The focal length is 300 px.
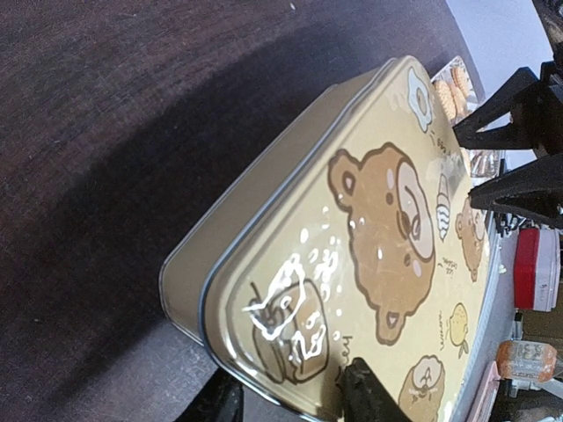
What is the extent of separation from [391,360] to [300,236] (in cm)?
7.1

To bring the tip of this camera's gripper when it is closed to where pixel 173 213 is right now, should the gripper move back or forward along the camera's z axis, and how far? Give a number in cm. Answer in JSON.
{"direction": "forward", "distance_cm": 2.4}

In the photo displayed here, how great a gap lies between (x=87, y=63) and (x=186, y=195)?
7.4 cm

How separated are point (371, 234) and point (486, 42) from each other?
0.691 m

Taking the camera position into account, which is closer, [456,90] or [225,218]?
[225,218]

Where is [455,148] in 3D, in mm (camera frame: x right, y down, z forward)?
(109, -47, 170)

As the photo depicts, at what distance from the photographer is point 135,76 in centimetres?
10.5

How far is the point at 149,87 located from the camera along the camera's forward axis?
109 millimetres

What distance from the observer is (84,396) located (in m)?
0.086

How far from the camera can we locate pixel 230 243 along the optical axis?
0.080m

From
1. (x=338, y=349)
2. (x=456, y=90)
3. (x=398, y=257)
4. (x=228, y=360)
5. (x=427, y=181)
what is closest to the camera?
(x=228, y=360)

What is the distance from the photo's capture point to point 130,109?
0.105 m

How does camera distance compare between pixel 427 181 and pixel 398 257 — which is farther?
pixel 427 181

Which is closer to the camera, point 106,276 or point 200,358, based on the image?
point 106,276

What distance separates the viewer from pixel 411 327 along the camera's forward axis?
0.392 ft

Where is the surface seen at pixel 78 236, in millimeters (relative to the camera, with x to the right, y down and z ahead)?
(-79, 6, 92)

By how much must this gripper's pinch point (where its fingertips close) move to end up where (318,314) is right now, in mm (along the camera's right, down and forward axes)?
(8, -25, -9)

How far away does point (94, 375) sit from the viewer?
9.0cm

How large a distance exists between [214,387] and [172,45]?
14.0 cm

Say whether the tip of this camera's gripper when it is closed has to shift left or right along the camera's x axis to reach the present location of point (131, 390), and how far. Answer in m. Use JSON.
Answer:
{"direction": "left", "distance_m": 0.068}

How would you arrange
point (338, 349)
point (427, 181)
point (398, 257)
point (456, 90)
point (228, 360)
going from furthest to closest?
point (456, 90) → point (427, 181) → point (398, 257) → point (338, 349) → point (228, 360)

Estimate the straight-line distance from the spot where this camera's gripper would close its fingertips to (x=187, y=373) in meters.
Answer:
0.055

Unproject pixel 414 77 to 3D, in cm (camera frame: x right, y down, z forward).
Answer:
(6.8, -7.7, 13.9)

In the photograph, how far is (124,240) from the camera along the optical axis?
0.104m

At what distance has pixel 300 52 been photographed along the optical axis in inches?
6.51

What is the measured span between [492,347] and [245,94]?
66.2cm
